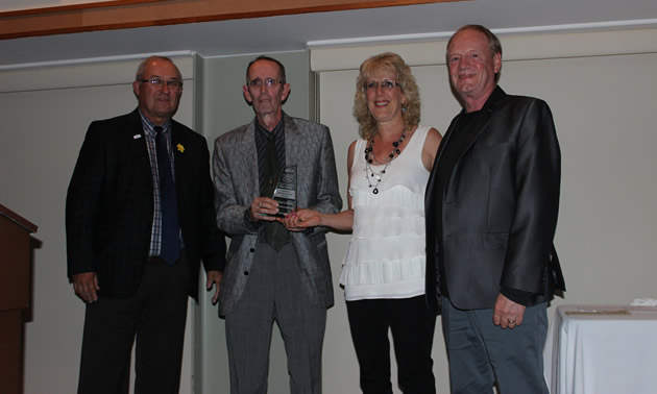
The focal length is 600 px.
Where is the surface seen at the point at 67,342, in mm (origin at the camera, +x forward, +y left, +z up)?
(4117, 1802, -1003)

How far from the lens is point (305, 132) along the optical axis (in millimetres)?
3152

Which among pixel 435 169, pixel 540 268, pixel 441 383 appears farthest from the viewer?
pixel 441 383

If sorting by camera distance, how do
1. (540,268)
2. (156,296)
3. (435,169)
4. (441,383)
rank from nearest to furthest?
(540,268)
(435,169)
(156,296)
(441,383)

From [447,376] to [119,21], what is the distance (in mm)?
2899

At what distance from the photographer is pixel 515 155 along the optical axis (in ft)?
7.31

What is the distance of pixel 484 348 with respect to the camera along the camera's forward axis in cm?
233

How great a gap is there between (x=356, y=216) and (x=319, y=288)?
1.44 ft

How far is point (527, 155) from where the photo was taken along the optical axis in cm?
217

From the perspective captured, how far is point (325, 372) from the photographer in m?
3.81

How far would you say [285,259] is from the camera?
2967 mm

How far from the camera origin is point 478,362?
2379 millimetres

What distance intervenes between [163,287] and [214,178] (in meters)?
0.63

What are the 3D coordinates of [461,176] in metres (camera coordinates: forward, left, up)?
(2.32, -0.52, 0.08)

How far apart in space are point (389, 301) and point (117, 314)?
1.41m

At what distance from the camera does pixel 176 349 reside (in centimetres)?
317

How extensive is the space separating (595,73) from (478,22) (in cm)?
81

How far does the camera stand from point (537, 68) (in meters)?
3.66

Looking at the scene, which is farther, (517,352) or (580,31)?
(580,31)

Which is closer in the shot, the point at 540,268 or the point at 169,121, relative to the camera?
the point at 540,268

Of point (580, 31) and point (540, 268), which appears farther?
point (580, 31)

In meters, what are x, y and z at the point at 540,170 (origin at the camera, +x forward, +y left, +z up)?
(2.15, -0.77, 0.10)

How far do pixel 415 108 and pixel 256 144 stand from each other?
0.85m
